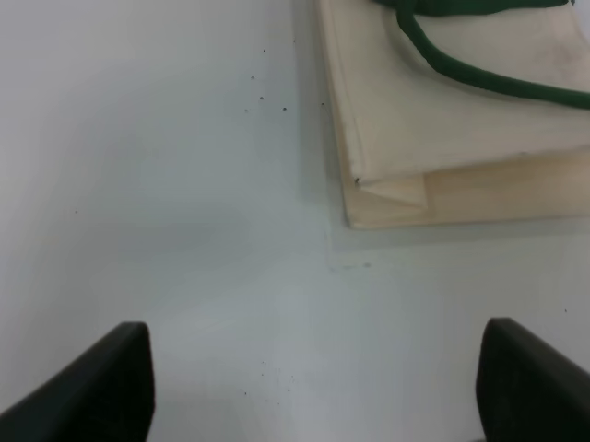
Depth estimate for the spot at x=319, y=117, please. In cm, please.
47.7
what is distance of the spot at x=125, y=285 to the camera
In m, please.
0.398
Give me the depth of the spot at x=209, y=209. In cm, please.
43.0
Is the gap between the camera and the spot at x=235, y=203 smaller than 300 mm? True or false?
false
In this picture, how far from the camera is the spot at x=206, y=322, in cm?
38.1
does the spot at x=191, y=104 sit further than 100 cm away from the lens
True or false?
false
